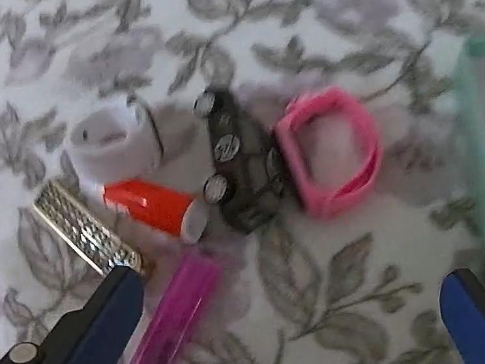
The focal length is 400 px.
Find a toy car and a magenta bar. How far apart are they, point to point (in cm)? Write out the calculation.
Toy car: pixel (246, 187), depth ≈ 16.5 cm
Magenta bar: pixel (191, 284), depth ≈ 17.1 cm
Offset in the image plane ≈ 5.2 cm
Depth offset = 17.1 − 16.5 = 0.6 cm
Straight-line distance = √(offset in the image plane² + depth offset²) = √(5.2² + 0.6²) = 5.2 cm
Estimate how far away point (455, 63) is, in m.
0.22
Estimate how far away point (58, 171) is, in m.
0.21
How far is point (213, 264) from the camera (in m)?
0.17
